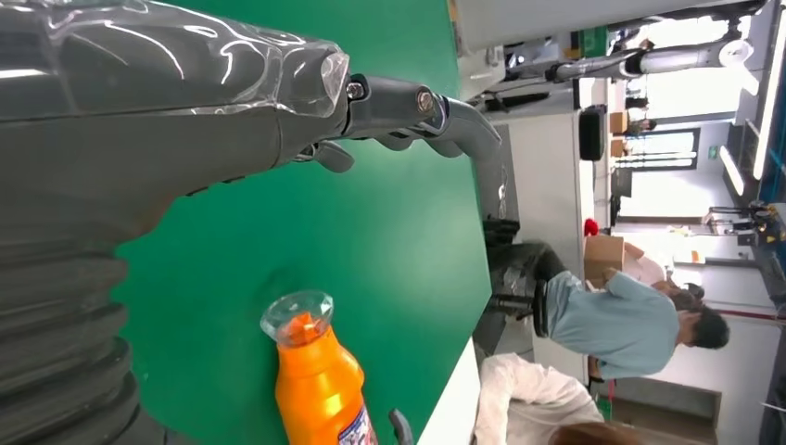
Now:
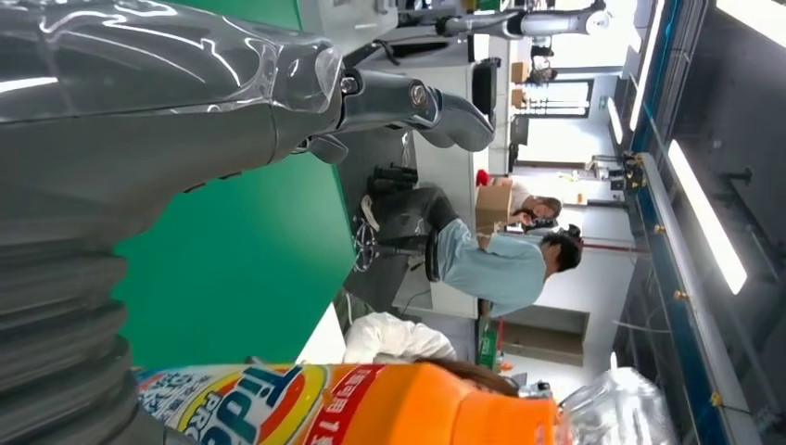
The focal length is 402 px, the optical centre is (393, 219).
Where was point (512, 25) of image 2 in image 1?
[630, 65]
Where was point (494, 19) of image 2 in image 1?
[610, 60]
